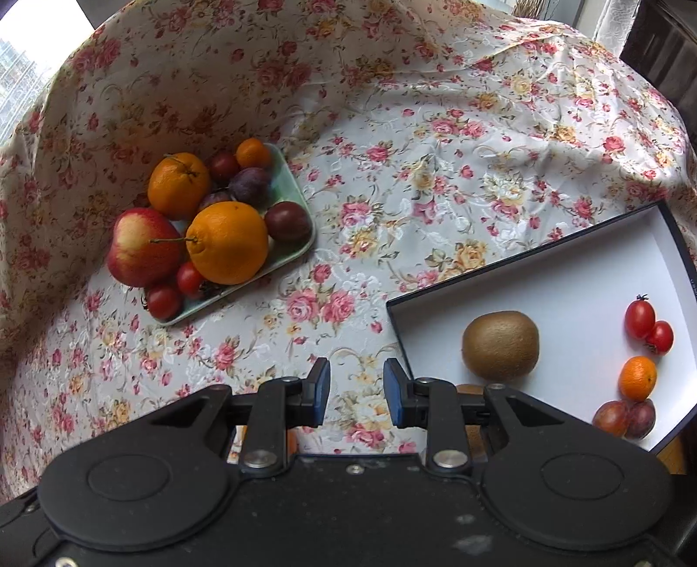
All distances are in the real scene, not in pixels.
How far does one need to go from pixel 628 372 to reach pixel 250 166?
39.2 cm

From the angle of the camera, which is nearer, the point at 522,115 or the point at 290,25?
the point at 290,25

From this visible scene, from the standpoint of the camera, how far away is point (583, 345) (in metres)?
0.225

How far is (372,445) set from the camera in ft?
0.736

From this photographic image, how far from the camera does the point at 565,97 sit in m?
0.282

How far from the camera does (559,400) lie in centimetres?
21.5

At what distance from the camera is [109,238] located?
0.990ft

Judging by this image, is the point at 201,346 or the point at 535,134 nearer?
the point at 201,346

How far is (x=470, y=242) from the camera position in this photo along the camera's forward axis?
26.2cm

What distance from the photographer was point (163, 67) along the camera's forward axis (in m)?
0.202

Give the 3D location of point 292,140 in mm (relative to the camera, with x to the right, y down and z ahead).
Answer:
(-67, -149, 305)

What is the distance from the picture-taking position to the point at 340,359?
0.806 feet

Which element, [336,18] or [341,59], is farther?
[341,59]

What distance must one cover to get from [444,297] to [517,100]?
270 millimetres

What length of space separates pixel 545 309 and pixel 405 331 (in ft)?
0.395

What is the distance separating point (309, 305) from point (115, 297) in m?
0.229

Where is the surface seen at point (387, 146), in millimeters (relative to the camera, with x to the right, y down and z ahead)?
(30, -139, 303)
